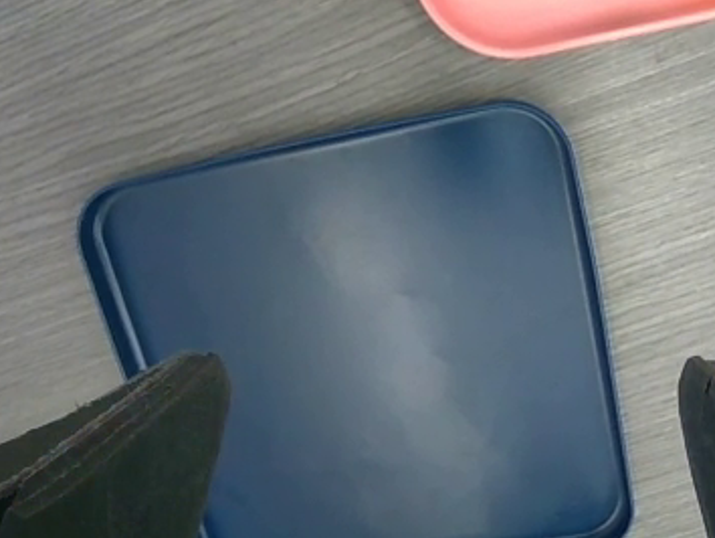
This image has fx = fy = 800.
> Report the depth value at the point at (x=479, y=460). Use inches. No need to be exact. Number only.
12
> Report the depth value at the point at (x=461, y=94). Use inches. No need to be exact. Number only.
11
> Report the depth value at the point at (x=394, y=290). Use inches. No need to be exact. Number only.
12
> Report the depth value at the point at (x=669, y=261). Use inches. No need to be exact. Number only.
11
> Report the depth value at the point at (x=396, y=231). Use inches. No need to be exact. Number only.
12
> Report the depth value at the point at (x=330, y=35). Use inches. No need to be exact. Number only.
11
